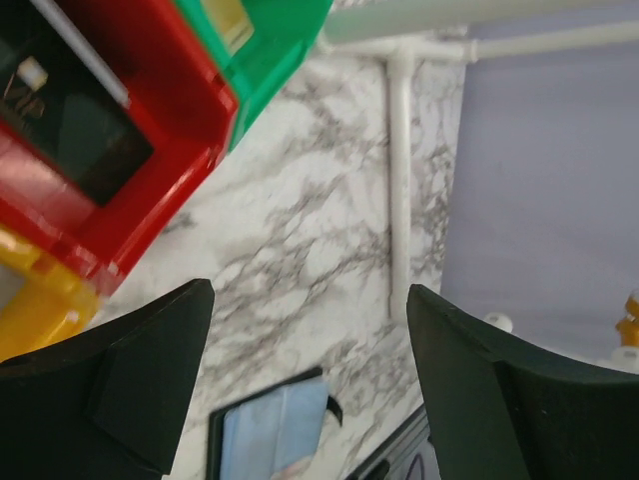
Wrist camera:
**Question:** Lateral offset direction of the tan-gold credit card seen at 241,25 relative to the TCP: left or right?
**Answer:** left

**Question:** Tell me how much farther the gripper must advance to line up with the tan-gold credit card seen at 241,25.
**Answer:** approx. 9.5 in

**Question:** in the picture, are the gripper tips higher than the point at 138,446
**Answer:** yes

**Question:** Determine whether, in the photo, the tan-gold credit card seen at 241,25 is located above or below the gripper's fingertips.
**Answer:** above

